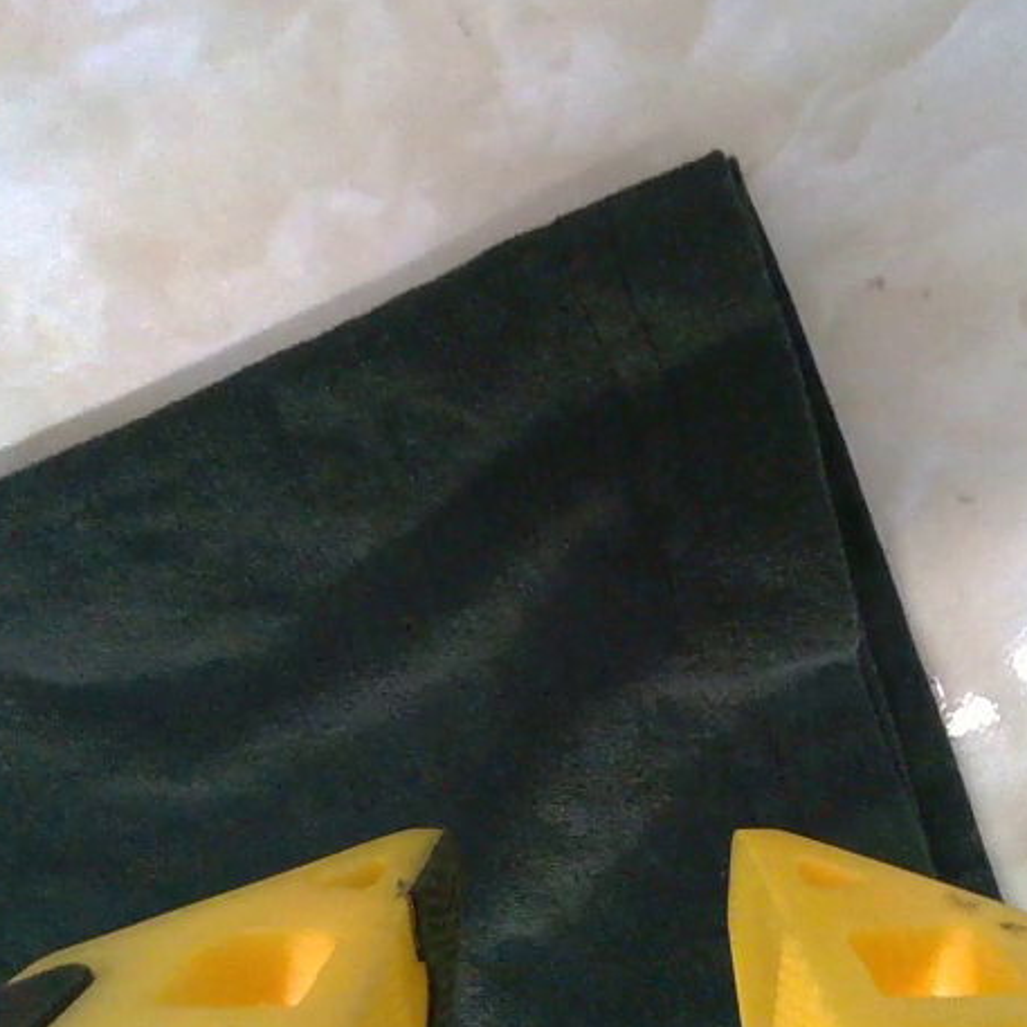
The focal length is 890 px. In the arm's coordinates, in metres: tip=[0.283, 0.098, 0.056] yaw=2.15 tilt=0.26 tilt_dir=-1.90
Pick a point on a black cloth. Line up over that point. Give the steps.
Black cloth: pixel (509, 565)
Where the gripper would land: (639, 691)
Gap right in the image: about -0.020 m
Gap up in the image: about 0.020 m
Image right, in the arm's axes = (cos(yaw), sin(yaw)) = (cos(2.15), sin(2.15)) = (-0.547, 0.837)
Image up, in the arm's axes = (-sin(yaw), cos(yaw)) = (-0.837, -0.547)
Move = gap right * image right + gap up * image up = -0.020 * (-0.547, 0.837) + 0.020 * (-0.837, -0.547) = (-0.006, -0.028) m
New position = tip + move = (0.283, 0.098) + (-0.006, -0.028) = (0.277, 0.070) m
Distance to move = sqrt((-0.006)^2 + (-0.028)^2) = 0.029 m
Lined up already (within 0.02 m)? 0.029 >= 0.02, so no
